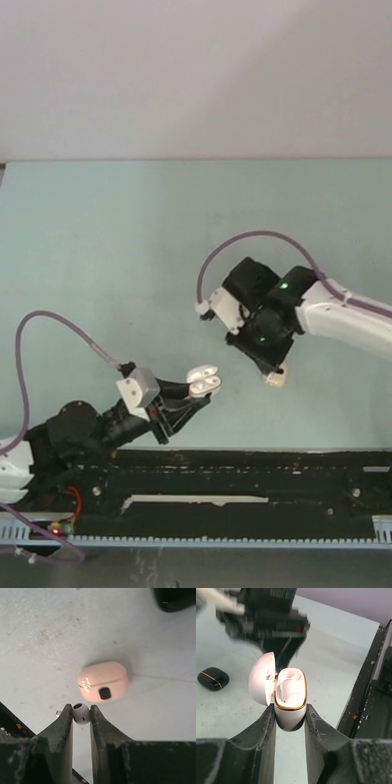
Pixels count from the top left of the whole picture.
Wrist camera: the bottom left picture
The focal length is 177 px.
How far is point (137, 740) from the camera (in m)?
0.272
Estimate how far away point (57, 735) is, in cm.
8.2
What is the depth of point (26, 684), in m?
0.216
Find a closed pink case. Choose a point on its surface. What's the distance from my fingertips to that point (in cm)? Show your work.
Where the fingertips would meet: at (81, 707), depth: about 14.9 cm
Closed pink case: at (103, 681), depth: about 18.1 cm
Ahead = object depth - fingertip depth = 18.1 - 14.9 = 3.2 cm
Right of the fingertips: about 2.2 cm
Down from the fingertips: about -2.3 cm
Total distance = sqrt(ahead^2 + right^2 + down^2) = sqrt(3.2^2 + 2.2^2 + (-2.3)^2) = 4.5 cm
